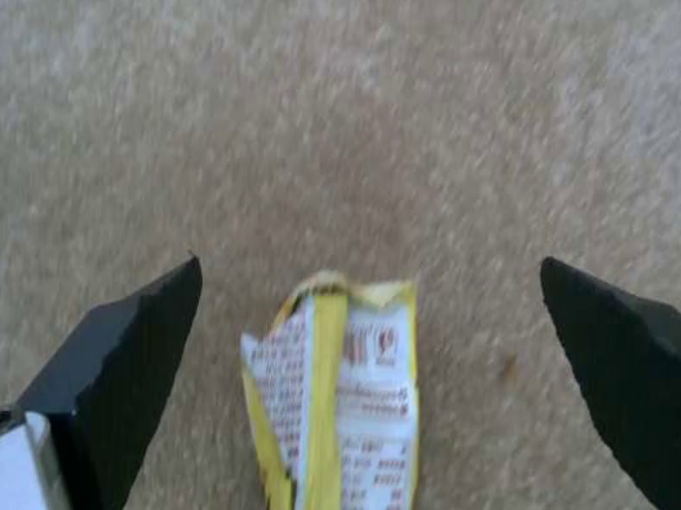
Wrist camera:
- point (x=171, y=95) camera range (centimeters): 22.7
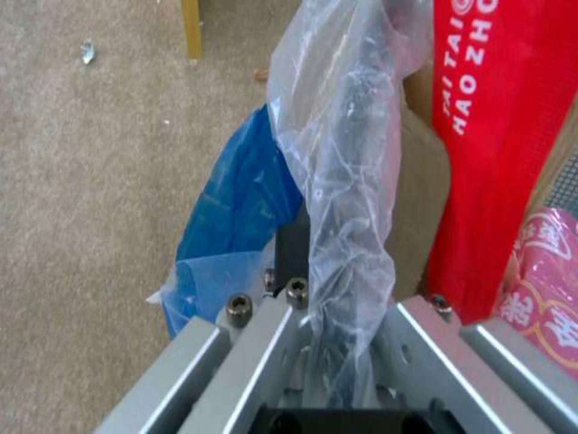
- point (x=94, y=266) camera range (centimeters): 39.8
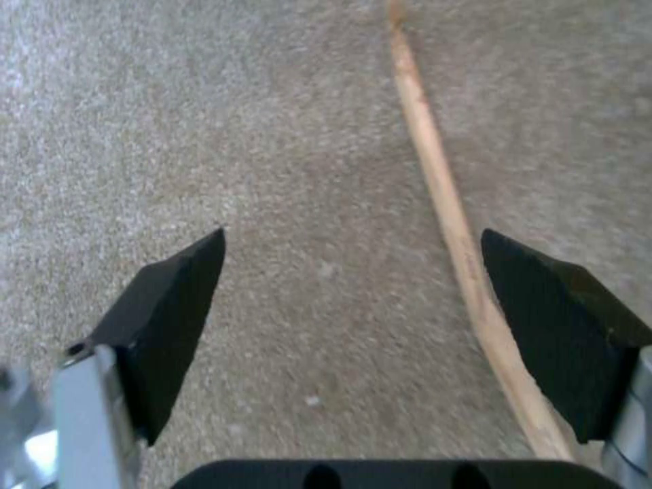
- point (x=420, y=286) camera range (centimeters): 19.2
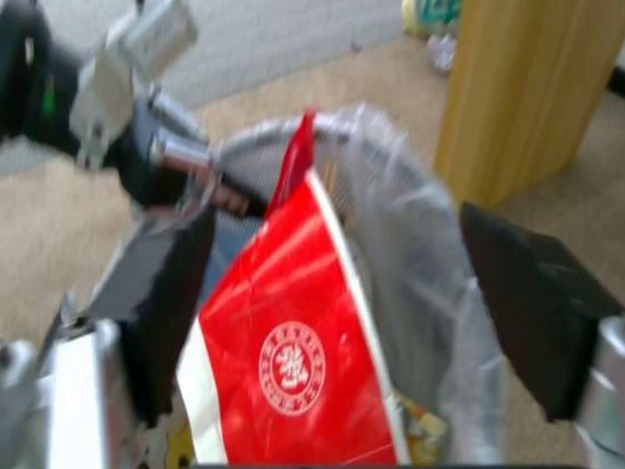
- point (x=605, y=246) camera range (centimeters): 67.8
